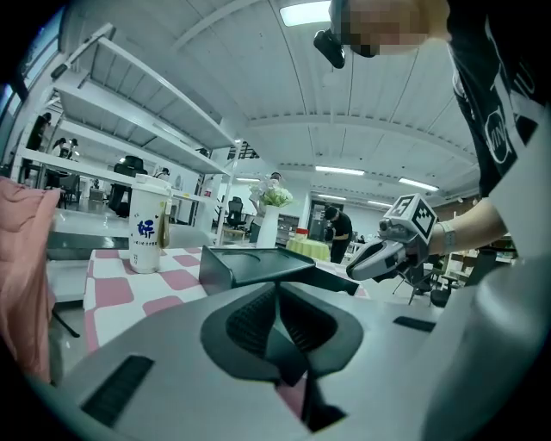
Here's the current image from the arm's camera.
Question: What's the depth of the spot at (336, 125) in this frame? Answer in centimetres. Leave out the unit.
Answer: 176.4

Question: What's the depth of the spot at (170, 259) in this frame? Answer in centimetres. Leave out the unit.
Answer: 29.1

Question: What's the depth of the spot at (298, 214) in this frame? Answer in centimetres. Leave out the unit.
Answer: 484.6

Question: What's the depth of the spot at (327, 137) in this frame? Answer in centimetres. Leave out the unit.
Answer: 237.5

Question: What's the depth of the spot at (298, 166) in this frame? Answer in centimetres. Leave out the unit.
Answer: 396.2

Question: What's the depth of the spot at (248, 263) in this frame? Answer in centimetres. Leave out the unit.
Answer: 24.7

